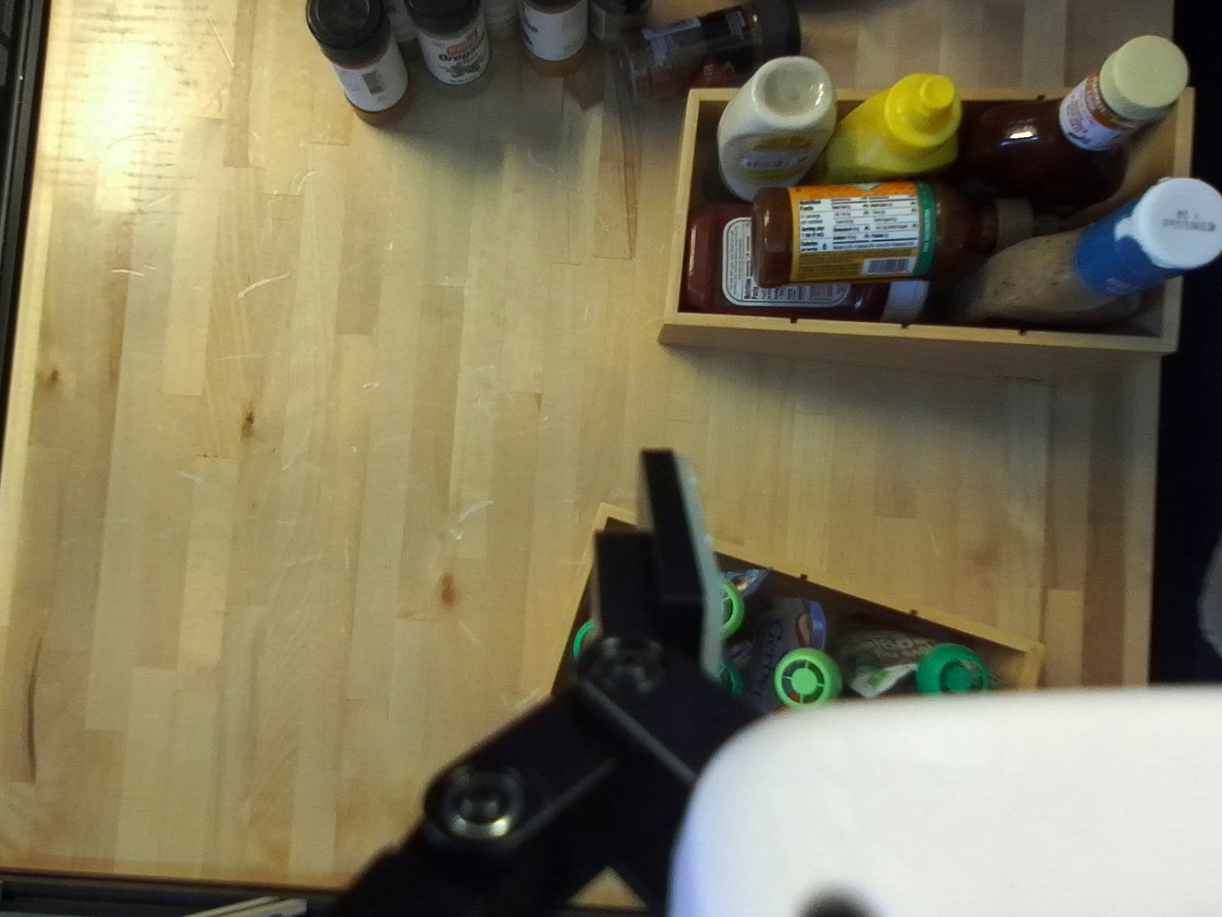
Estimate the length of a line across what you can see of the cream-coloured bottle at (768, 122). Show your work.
Actual size: about 5.7 cm
Edge pixels: (735, 97), (816, 159)
Apparent size = sqrt((816 - 735)^2 + (159 - 97)^2) = 102 px
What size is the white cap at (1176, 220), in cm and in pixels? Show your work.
Actual size: about 4.3 cm
Edge pixels: (1143, 194), (1218, 254)
Apparent size = sqrt((1218 - 1143)^2 + (254 - 194)^2) = 96 px
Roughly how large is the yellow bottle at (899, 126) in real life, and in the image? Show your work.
Actual size: about 6.7 cm
Edge pixels: (833, 135), (959, 118)
Apparent size = sqrt((959 - 833)^2 + (135 - 118)^2) = 127 px
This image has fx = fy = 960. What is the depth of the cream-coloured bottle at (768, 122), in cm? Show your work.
Depth = focal length * actual size / apparent size = 960 * 5.7 / 102 = 53.6 cm
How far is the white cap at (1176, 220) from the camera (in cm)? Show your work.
Depth = focal length * actual size / apparent size = 960 * 4.3 / 96 = 43.0 cm
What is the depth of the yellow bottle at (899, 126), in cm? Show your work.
Depth = focal length * actual size / apparent size = 960 * 6.7 / 127 = 50.6 cm
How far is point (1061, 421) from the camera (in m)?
0.638
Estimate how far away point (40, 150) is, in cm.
65.4
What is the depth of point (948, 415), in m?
0.640
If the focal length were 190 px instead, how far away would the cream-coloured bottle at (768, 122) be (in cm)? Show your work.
Depth = focal length * actual size / apparent size = 190 * 5.7 / 102 = 10.6 cm
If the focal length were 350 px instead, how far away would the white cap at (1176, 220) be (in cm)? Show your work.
Depth = focal length * actual size / apparent size = 350 * 4.3 / 96 = 15.7 cm
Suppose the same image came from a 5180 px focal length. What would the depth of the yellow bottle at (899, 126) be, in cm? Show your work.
Depth = focal length * actual size / apparent size = 5180 * 6.7 / 127 = 273.3 cm
